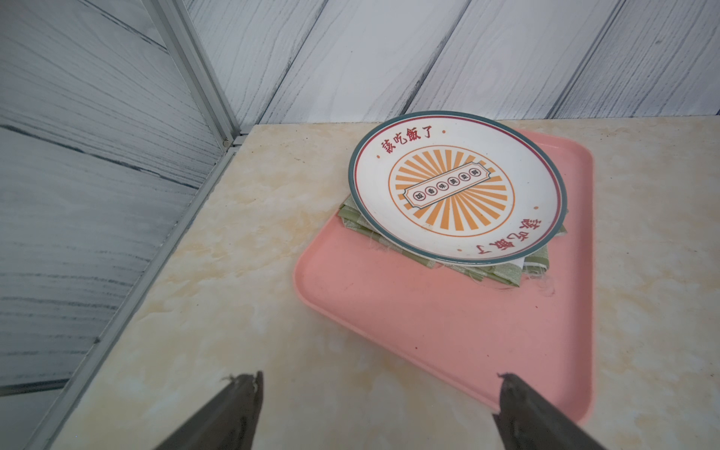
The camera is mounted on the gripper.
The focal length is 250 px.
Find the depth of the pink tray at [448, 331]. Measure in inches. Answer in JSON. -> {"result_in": 7.3}
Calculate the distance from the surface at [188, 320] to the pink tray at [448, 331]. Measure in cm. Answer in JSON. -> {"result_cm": 20.6}
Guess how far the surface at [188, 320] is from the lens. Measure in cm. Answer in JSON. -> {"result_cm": 20.4}
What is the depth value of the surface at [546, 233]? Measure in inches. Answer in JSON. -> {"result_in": 7.9}
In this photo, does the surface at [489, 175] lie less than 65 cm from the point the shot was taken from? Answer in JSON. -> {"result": true}
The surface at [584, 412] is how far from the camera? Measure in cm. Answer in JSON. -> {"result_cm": 14.7}
